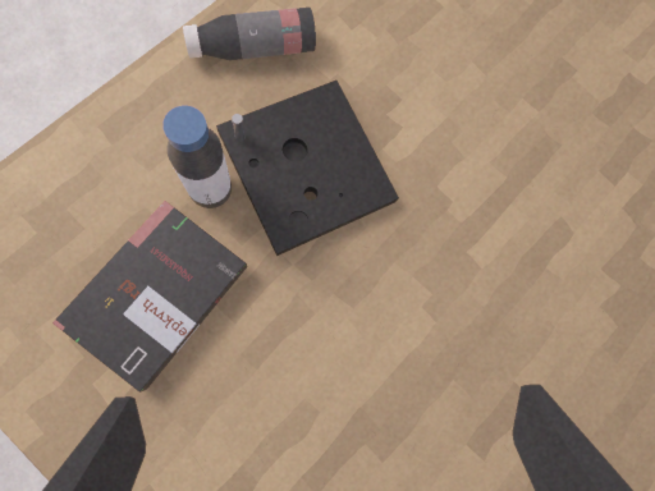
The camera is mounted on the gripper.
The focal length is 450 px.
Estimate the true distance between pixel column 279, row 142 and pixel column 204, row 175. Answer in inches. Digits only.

4.5

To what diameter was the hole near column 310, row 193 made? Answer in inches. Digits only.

0.6

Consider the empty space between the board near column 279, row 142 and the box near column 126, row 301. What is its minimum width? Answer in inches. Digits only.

1.2

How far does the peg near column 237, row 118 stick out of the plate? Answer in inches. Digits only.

1.5

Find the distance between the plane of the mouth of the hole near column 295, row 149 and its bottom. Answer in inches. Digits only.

0.4

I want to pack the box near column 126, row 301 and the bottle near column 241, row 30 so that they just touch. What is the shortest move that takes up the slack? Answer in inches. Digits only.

6.1

